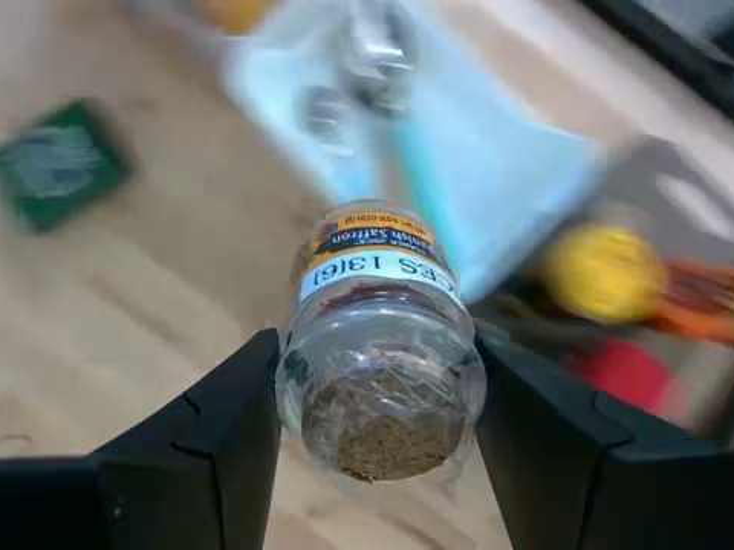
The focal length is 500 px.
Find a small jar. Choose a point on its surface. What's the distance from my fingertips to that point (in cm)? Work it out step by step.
Where the fingertips would meet: pixel (383, 358), depth ~ 10.9 cm
Small jar: pixel (379, 372), depth ~ 7.9 cm
Forward = object depth - fingertip depth = 7.9 - 10.9 = -3.0 cm
Right of the fingertips ~ -0.3 cm
Down from the fingertips ~ -0.3 cm
Total distance = sqrt(forward**2 + right**2 + down**2) = sqrt((-3.0)**2 + (-0.3)**2 + (-0.3)**2) = 3.0 cm
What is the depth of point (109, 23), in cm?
36.2
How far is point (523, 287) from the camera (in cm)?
29.1
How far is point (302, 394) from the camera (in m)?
0.083
